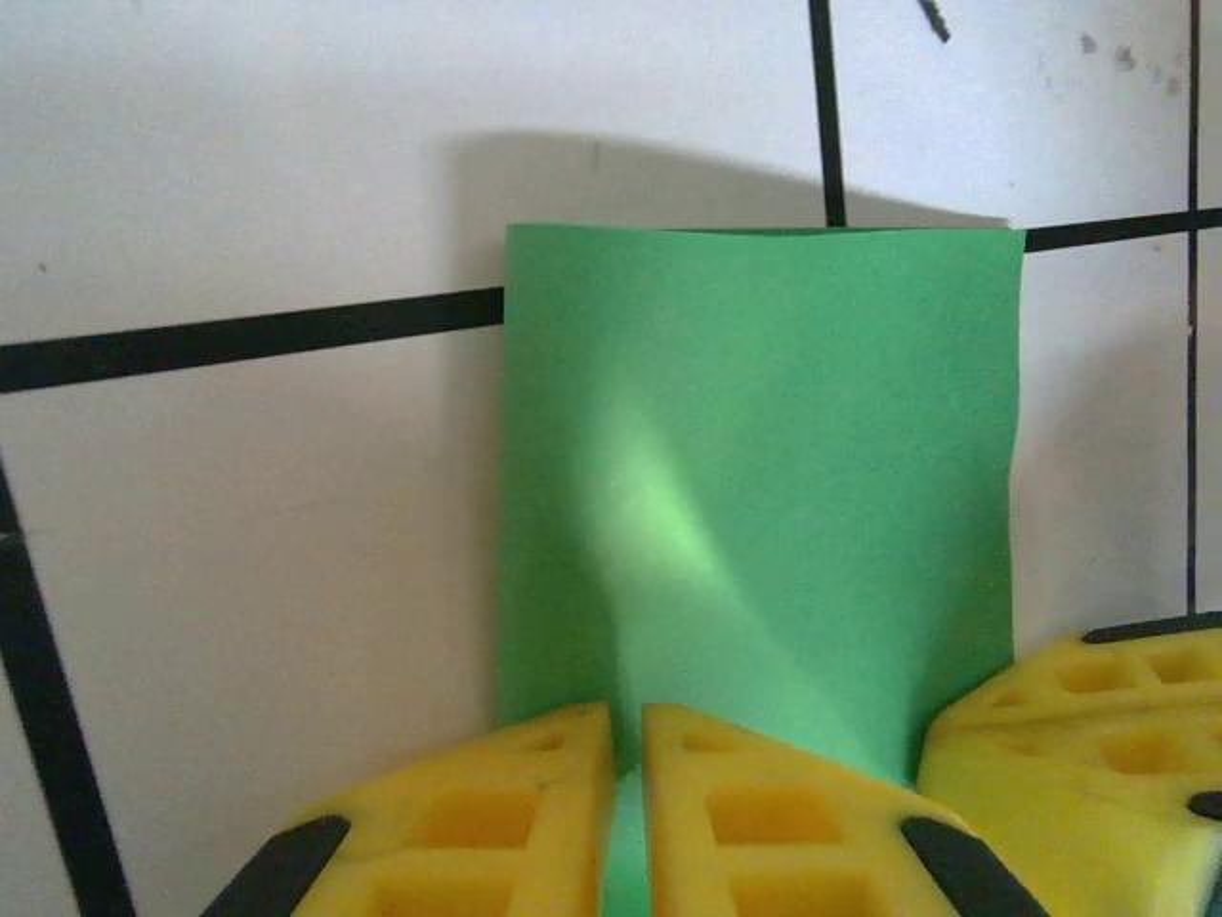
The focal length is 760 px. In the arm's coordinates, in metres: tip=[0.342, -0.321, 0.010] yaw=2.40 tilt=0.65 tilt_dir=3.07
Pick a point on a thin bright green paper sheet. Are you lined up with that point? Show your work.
Thin bright green paper sheet: pixel (760, 421)
Going straight down, the gripper lands at: (619, 738)
Error right in the picture ≈ 0.020 m
Error up in the picture ≈ 0.039 m
Picture right, in the arm's axes = (cos(yaw), sin(yaw)) = (cos(2.40), sin(2.40)) = (-0.737, 0.675)
Picture up, in the arm's axes = (-sin(yaw), cos(yaw)) = (-0.675, -0.737)
Move = error right × picture right + error up × picture up = 0.020 × (-0.737, 0.675) + 0.039 × (-0.675, -0.737) = (-0.041, -0.015) m
New position = tip + move = (0.342, -0.321) + (-0.041, -0.015) = (0.301, -0.336) m
Distance to move = √((-0.041)² + (-0.015)²) = 0.044 m
Lined up (within 0.02 m)? 0.044 ≥ 0.02, so no
